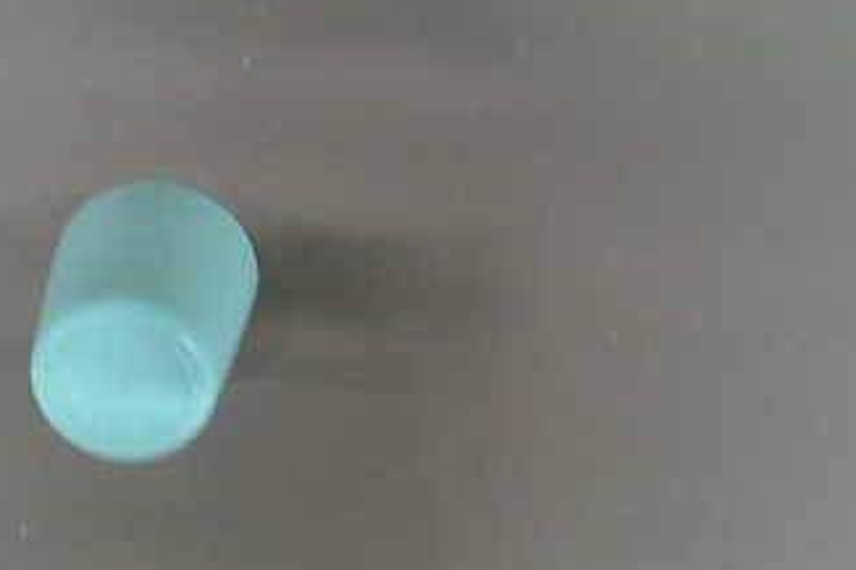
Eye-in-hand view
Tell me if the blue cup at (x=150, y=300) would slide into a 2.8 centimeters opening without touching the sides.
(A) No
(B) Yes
(A)
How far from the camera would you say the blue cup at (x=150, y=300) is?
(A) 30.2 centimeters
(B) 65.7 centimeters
(A)
